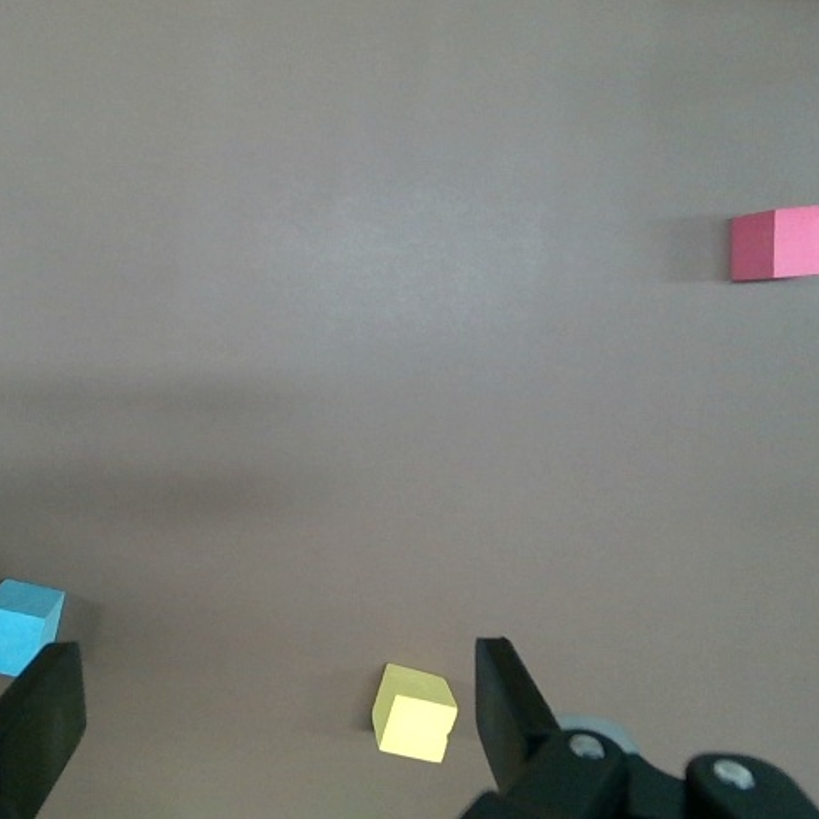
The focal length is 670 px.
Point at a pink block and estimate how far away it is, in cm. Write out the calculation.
Position in the image: (790, 242)
Endpoints: (784, 210), (790, 277)
Span in pixels = √((790 - 784)² + (277 - 210)²) = 67 px
True span ≈ 5.8 cm
Distance from the camera = focal length · true span / span in pixels = 670 · 5.8 / 67 = 58.0 cm
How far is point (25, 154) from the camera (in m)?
0.60
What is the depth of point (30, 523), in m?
0.64
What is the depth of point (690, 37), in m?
0.61
